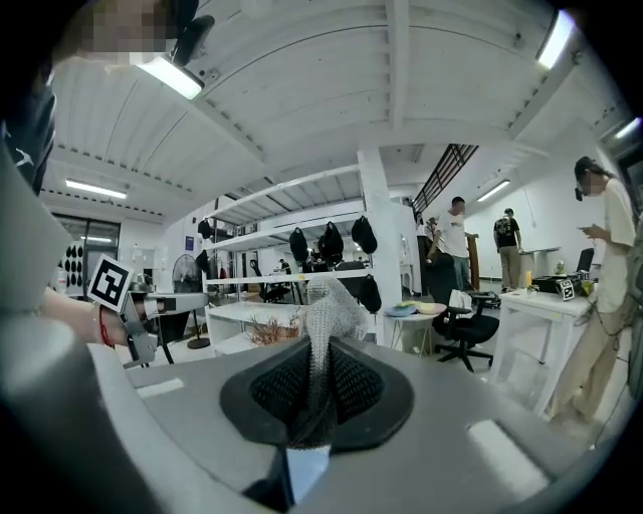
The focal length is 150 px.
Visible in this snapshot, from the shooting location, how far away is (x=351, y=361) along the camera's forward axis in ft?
0.235

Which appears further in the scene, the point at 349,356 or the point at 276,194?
the point at 276,194

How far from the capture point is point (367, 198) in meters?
1.097

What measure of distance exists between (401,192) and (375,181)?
5311 millimetres

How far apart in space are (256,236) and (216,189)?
2.130 metres

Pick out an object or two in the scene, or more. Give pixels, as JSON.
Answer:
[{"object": "grey mesh cloth", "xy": [329, 313]}]

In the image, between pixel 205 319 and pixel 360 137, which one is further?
pixel 205 319

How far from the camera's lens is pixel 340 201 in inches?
69.53

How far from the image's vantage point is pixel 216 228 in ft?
16.696

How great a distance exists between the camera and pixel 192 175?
6.398 ft

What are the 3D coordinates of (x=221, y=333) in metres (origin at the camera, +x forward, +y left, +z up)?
(1.860, 1.461, -1.092)

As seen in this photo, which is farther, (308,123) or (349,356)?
(308,123)

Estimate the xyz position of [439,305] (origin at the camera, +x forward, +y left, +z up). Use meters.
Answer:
(1.001, -0.947, -0.369)

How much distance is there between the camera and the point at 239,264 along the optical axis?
2.226 m

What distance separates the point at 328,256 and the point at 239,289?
5.571ft

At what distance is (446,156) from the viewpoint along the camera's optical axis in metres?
2.999

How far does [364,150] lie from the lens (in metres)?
1.611

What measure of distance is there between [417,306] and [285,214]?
181.7 centimetres
